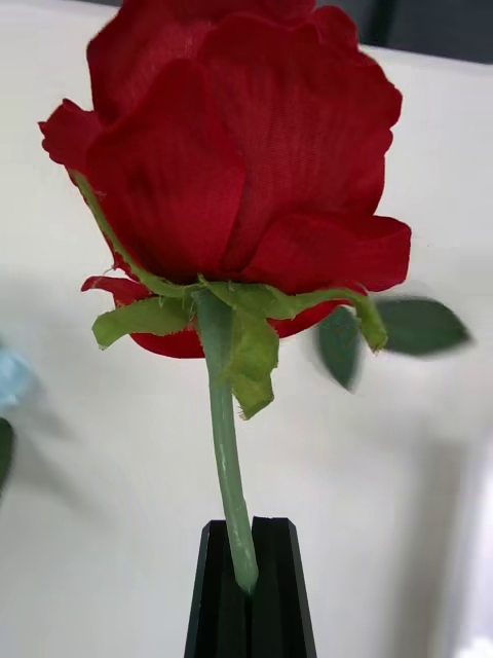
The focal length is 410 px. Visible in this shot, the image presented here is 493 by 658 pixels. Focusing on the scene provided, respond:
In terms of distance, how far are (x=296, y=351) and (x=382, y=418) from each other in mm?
74

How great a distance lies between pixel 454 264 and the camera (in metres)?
0.271

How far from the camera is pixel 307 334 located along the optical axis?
0.280 m

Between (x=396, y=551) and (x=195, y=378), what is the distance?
0.181 m

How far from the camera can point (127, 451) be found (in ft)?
0.955

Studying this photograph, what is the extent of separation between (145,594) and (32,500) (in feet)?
0.354

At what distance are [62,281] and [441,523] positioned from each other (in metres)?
0.316

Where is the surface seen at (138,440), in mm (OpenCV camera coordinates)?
(-74, 79, 291)

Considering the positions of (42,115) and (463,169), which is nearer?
(463,169)

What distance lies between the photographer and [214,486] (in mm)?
285

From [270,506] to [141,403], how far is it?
11.6 centimetres

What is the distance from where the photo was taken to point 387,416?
10.78 inches

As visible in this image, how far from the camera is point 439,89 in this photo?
0.272 m

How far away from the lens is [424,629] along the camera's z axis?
0.269 metres

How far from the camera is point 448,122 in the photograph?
272 mm

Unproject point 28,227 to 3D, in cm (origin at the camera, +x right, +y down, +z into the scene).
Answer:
(-16.0, -7.7, 30.1)

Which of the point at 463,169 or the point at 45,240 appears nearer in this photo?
the point at 463,169

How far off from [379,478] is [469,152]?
0.229 m

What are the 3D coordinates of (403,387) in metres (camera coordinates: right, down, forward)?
(0.110, 0.038, 0.273)

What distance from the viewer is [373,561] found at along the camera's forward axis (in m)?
0.273
